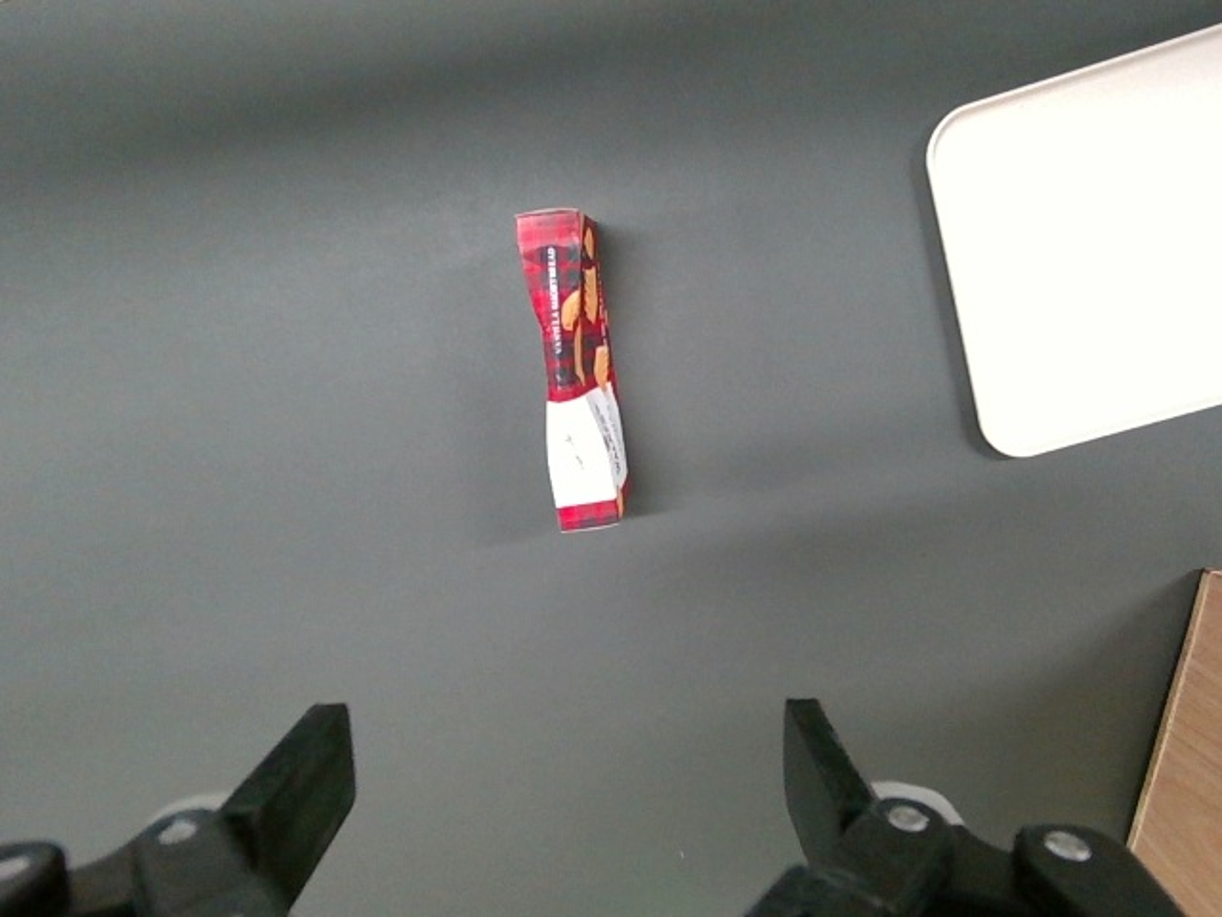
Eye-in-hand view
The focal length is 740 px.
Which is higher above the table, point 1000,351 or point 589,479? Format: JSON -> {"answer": "point 589,479"}
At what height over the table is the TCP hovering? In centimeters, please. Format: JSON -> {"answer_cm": 43.4}
